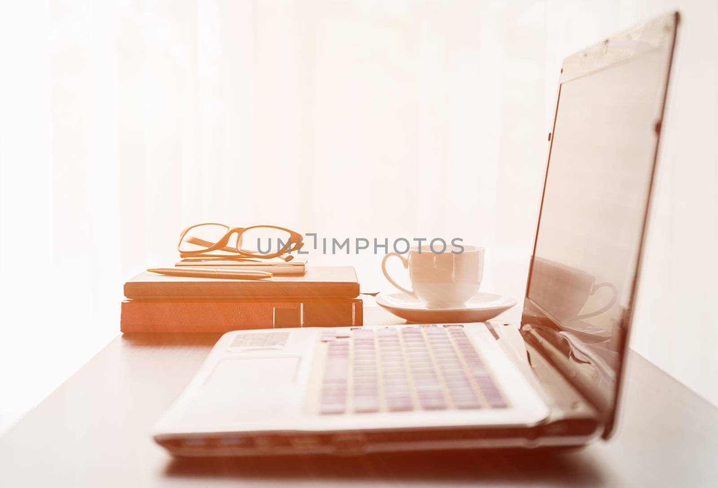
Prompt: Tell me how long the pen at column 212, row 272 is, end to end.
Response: 11.1 centimeters

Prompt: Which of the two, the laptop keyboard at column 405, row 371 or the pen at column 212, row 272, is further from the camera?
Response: the pen

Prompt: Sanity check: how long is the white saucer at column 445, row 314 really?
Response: 12.2 centimeters

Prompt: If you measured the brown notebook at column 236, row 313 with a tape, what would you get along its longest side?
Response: 20.6 centimeters

